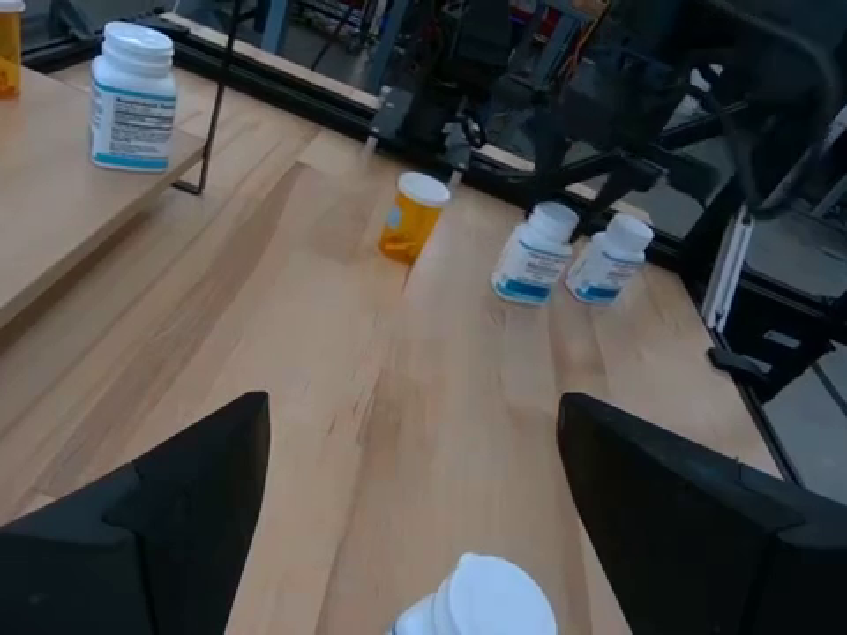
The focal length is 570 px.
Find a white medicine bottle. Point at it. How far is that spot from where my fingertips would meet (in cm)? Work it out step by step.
Where the fingertips would meet: at (424, 423), depth: about 11.0 cm
White medicine bottle: at (611, 258), depth: about 53.5 cm
Forward = object depth - fingertip depth = 53.5 - 11.0 = 42.5 cm
Right of the fingertips: about 21.5 cm
Down from the fingertips: about -8.0 cm
Total distance = sqrt(forward^2 + right^2 + down^2) = sqrt(42.5^2 + 21.5^2 + (-8.0)^2) = 48.3 cm
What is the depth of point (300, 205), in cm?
52.0
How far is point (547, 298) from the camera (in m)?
0.544
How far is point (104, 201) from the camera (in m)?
0.349
